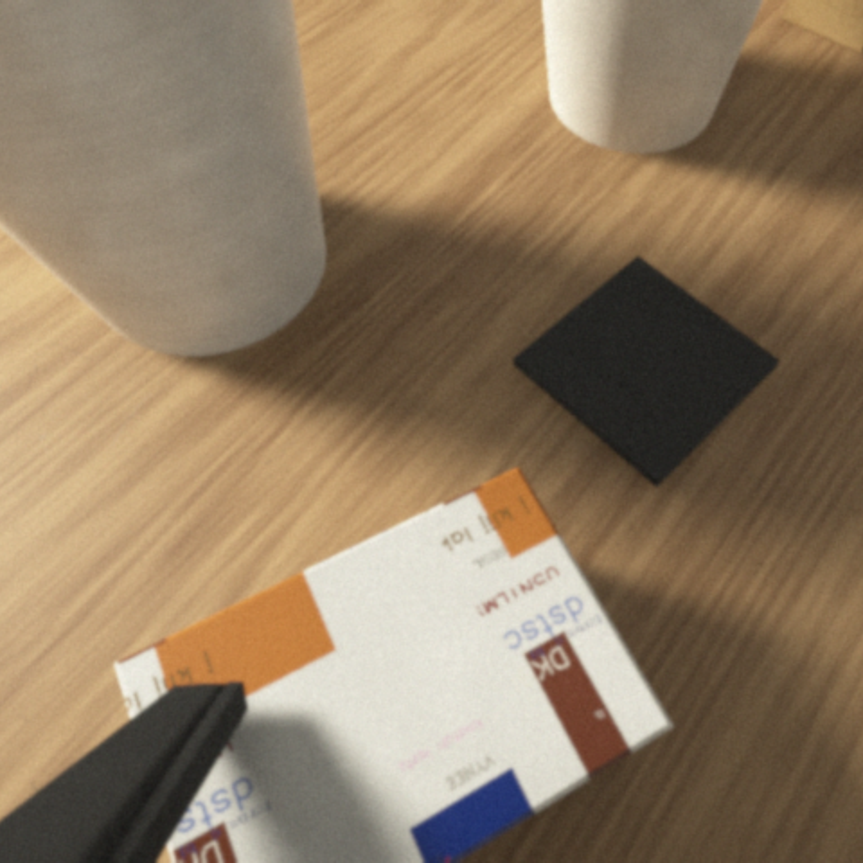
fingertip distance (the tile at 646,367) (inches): 3.9
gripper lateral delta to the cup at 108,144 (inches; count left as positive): 2.9
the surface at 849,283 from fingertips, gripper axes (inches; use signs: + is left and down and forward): [-3.3, -1.8, 4.7]
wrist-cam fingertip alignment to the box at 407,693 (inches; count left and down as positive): [0.9, 0.2]
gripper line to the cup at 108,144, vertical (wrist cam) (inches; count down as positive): -3.0
